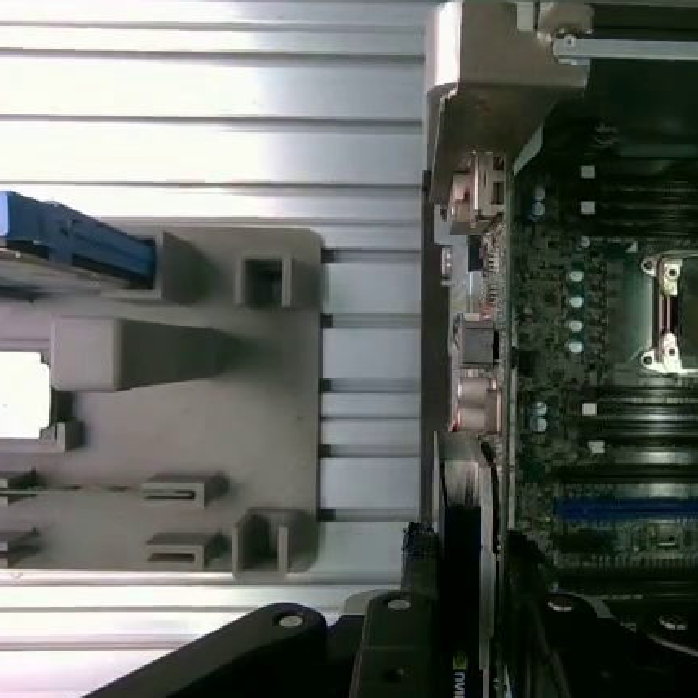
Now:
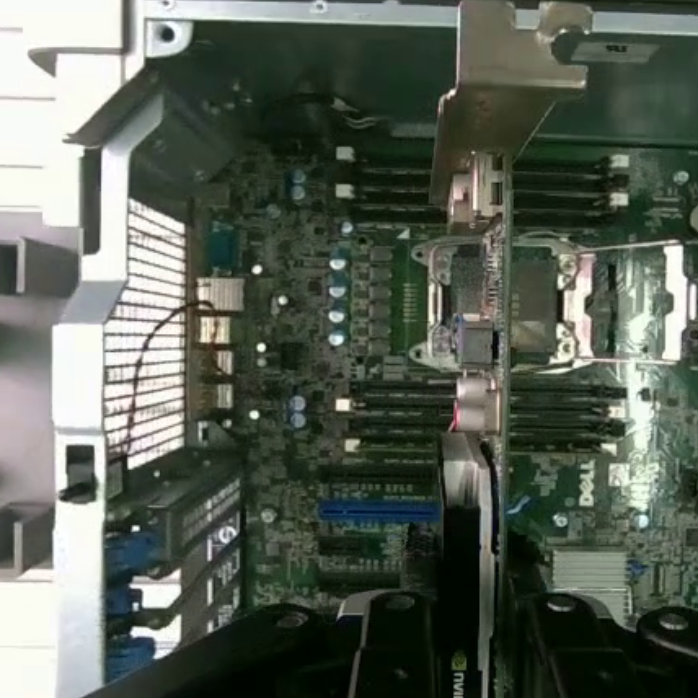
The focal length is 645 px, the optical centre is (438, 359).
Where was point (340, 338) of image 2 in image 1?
[579, 346]
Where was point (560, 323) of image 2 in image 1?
out of view
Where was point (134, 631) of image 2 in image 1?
hidden
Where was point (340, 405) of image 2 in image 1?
[586, 409]
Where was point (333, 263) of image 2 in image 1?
[572, 275]
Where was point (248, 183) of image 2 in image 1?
hidden
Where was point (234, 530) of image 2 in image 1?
hidden
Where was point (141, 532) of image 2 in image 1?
hidden
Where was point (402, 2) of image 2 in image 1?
out of view
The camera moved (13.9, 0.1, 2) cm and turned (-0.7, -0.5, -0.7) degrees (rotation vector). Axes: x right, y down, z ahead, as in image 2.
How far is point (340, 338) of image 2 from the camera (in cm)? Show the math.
Match in image 1: (579, 346)
Lens distortion: small
Corrected for the turn = (579, 346) rotated by (0.7, 0.5, 0.7) degrees = (585, 340)
Parallax in x = 585 - 340 = 245 px
Pixels from centre = 585 - 438 = 147 px
Depth = (focal length · move right - pixels from centre · move ahead) / parallax = (645 · 13.9 - 147 · 2) / 245 = (8965.5 - 294) / 245 = 8671.5 / 245 = 35.4 cm
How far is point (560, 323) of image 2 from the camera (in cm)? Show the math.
Match in image 1: out of view, so can't triangulate
Depth ≈ 36.0 cm
